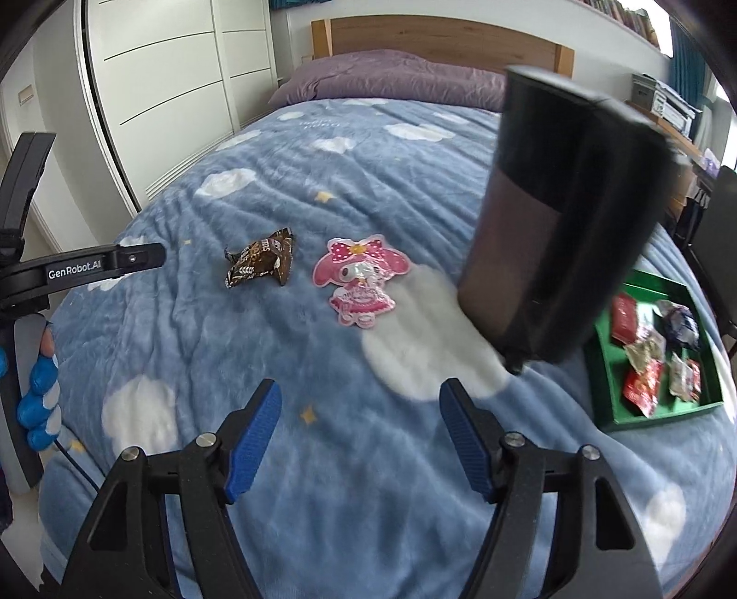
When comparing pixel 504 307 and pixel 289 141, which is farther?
pixel 289 141

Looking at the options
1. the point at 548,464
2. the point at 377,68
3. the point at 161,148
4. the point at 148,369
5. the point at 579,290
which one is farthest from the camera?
the point at 377,68

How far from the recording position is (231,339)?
10.53 inches

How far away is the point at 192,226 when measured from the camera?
399 mm

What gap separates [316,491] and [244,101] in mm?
1717

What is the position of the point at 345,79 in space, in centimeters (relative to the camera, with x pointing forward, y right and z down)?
(91.1, -6.1, -96.9)

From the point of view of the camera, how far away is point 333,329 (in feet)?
0.870

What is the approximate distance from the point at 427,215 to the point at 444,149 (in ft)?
0.927

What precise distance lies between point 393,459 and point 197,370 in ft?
0.671

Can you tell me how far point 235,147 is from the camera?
63.9cm

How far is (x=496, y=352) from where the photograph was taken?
0.235m

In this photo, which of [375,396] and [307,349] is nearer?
[375,396]

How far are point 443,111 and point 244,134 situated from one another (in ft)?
2.206

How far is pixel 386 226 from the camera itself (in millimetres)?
346

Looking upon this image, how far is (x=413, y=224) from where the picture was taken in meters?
0.343

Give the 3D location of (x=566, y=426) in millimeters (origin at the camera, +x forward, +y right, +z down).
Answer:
(182, 179, 102)

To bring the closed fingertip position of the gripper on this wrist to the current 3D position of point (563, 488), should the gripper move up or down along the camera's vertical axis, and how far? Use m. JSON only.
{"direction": "down", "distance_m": 0.018}

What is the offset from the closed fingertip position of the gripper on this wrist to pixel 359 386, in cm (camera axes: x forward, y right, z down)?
(10.2, -0.2, 2.8)

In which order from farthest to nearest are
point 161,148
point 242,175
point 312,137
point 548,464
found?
point 161,148 → point 312,137 → point 242,175 → point 548,464

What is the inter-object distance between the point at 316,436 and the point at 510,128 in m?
0.263

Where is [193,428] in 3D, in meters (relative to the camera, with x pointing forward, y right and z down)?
(0.214, -0.155, 0.111)

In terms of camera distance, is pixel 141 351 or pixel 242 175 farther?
pixel 242 175

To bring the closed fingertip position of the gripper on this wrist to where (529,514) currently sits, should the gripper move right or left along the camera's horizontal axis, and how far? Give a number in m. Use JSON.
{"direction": "right", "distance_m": 0.037}

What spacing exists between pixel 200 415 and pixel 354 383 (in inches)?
5.84

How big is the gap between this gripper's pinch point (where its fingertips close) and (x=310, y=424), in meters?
0.111

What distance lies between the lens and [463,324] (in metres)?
0.257

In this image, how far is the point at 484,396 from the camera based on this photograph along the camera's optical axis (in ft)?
0.698
